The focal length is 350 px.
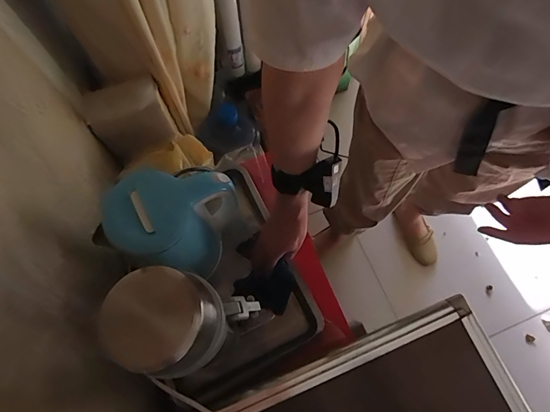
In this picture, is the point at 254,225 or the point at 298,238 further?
the point at 254,225

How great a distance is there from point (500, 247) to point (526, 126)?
3.777ft

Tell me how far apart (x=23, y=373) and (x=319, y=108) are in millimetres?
393

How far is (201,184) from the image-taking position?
51.9 cm

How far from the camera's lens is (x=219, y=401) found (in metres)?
0.60

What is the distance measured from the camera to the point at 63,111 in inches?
29.16

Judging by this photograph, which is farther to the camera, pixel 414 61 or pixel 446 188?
pixel 446 188

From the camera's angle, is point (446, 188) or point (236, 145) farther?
point (236, 145)

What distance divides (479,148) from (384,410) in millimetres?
555

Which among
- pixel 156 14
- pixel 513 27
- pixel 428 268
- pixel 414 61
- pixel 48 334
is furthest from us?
pixel 428 268

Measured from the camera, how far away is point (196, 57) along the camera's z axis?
0.93 metres

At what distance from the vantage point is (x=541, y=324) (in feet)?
4.09

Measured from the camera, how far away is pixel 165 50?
0.81 meters

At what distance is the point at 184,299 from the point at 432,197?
735mm

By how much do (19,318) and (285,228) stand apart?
0.37 metres

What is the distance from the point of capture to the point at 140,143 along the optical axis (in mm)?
965

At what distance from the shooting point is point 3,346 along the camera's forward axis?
30.5cm

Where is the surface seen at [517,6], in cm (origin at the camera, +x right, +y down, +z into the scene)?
(13.8, -11.4, 20.3)

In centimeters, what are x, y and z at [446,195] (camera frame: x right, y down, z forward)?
(40.7, -2.6, 84.4)

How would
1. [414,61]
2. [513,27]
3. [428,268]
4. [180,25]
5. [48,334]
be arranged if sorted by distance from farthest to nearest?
[428,268] > [180,25] > [414,61] > [48,334] > [513,27]

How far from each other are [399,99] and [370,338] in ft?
1.16

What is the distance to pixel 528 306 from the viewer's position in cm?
128.7

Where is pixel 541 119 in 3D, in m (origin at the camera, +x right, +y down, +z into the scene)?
(0.294, -0.096, 0.392)
